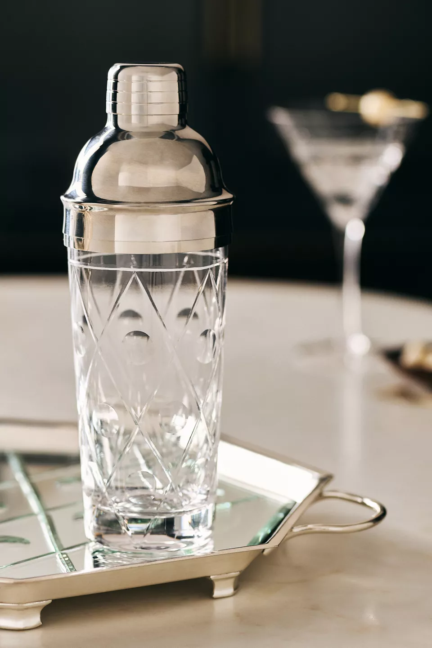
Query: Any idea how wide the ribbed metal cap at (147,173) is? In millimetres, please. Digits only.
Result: 86
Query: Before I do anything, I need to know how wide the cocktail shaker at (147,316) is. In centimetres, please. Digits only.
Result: 7.0
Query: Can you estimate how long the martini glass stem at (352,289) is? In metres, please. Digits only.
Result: 0.114
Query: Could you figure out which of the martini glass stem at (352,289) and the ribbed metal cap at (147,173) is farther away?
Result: martini glass stem
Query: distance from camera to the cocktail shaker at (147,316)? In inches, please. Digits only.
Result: 24.2
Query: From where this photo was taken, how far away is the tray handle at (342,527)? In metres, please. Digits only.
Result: 0.637
